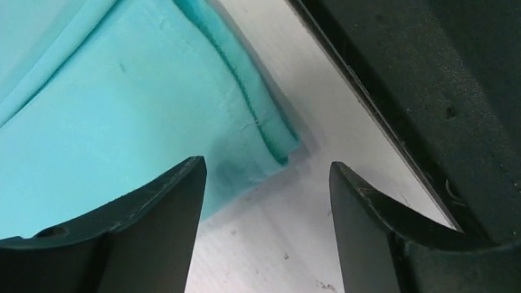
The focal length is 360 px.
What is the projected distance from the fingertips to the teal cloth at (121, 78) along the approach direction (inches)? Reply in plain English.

To be level with the teal cloth at (121, 78), the gripper must still advance 2.0 inches.

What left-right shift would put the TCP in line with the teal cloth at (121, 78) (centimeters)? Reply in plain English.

The side offset from the fingertips to the teal cloth at (121, 78) works out to 7.5 centimeters to the left.

